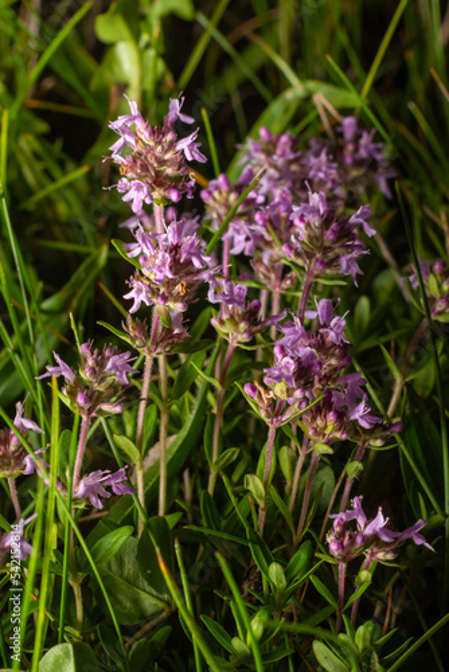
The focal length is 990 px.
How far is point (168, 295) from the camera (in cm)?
19.3
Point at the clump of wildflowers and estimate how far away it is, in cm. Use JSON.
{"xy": [155, 157], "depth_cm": 19.7}
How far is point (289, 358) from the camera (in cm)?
19.3
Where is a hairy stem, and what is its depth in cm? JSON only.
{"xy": [141, 418], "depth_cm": 20.2}
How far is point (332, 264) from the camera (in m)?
0.211
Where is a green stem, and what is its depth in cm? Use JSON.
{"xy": [163, 434], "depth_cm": 20.8}
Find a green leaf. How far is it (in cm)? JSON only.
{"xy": [129, 588], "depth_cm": 20.7}
